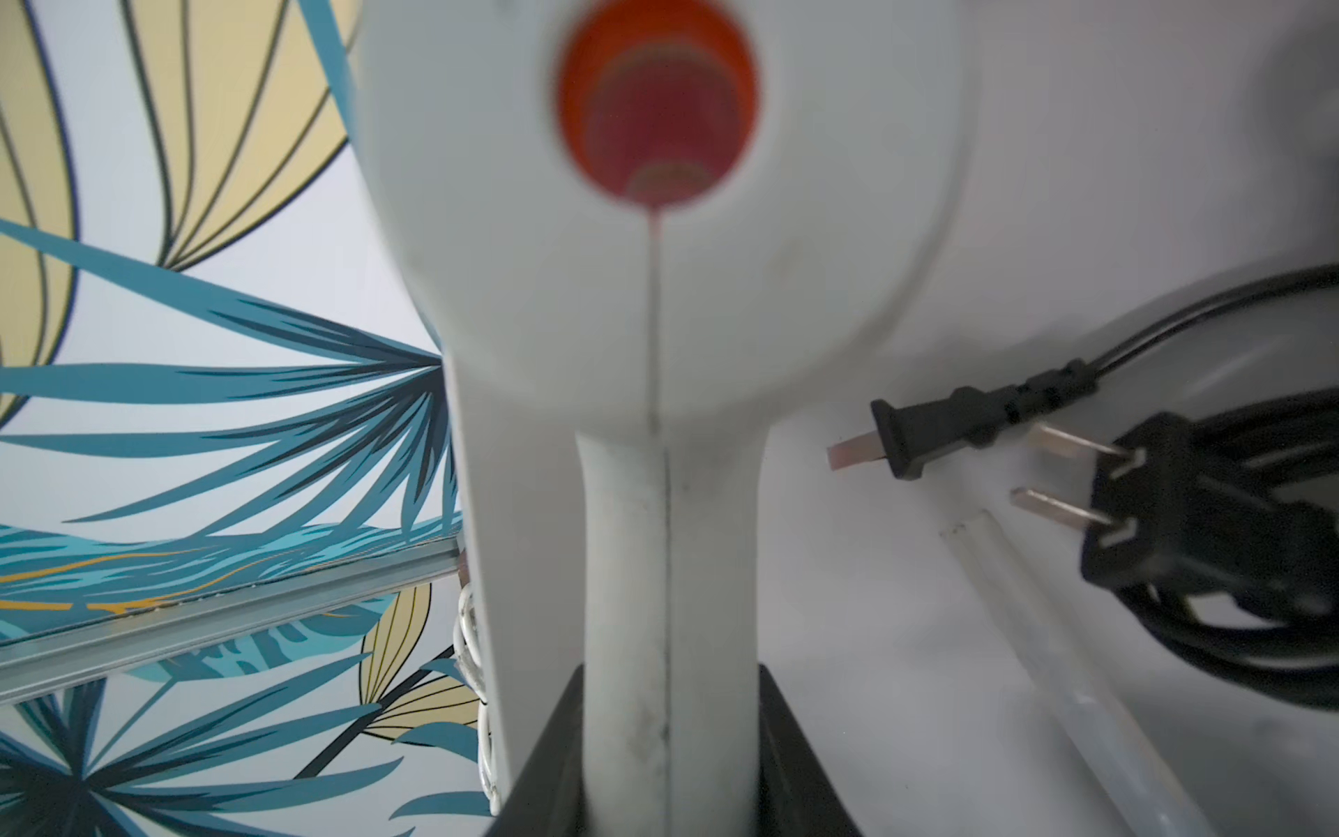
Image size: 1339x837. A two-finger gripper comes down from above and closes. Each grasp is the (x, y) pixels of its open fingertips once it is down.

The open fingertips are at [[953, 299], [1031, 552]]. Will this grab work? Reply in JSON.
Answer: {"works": false, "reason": "blocked"}

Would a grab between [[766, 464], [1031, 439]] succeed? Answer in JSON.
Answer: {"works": false, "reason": "slips"}

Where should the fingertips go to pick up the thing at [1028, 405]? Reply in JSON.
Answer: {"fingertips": [[914, 296], [1012, 561]]}

